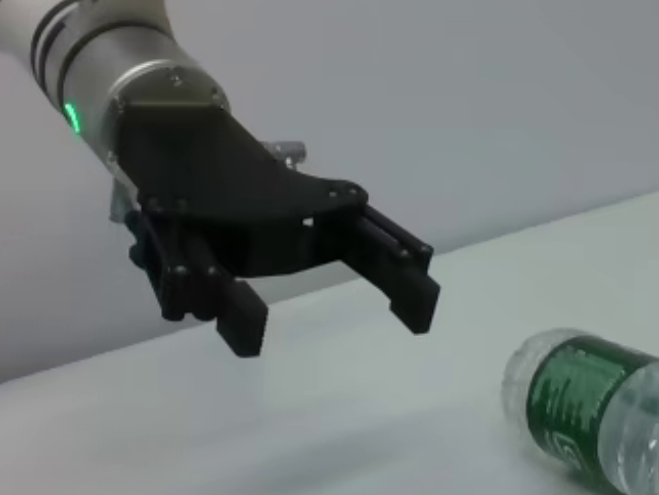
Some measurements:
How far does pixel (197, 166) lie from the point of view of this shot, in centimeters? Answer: 45.4 centimeters or so.
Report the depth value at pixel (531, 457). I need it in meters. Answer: About 0.585 meters from the camera.
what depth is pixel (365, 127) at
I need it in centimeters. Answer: Its depth is about 91.4 centimeters.
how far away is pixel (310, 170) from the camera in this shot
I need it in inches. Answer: It's roughly 36.1 inches from the lens.
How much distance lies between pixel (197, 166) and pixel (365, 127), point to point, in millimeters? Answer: Approximately 470 millimeters.
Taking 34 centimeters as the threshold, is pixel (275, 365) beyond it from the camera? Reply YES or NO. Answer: YES.
